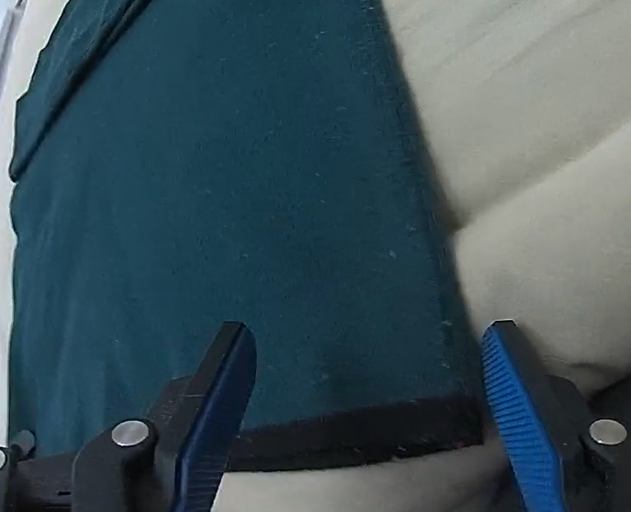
How far back from the lens is pixel column 453, row 138 (millimetres)? Leave out the unit.
160
Seen from the camera, which is farther off, pixel column 3, row 12 or pixel column 356, row 108?
pixel column 3, row 12
I want to know how far pixel column 278, row 84 is from the camera. Measure in millimetres. Leave out the unit.
225
